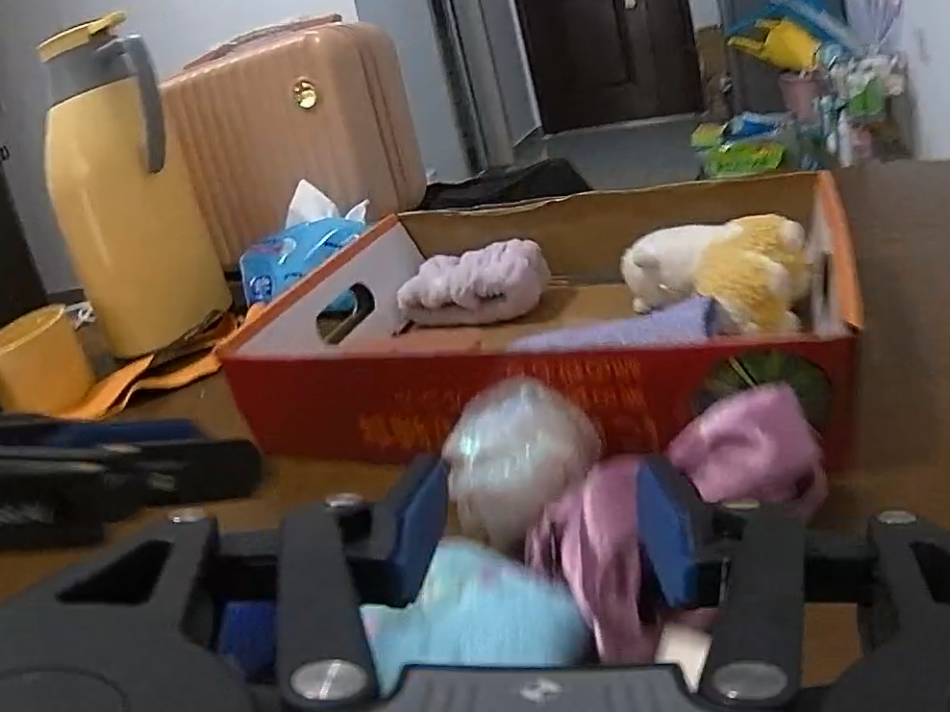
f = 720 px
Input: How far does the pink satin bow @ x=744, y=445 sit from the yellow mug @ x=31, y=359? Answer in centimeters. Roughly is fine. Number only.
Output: 55
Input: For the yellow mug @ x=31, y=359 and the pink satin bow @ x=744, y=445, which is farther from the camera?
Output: yellow mug
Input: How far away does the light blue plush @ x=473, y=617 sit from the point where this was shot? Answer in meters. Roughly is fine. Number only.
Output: 0.21
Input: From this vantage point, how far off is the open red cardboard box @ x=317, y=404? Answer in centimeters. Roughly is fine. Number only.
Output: 36
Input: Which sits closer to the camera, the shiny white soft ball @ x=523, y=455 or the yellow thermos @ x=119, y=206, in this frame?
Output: shiny white soft ball
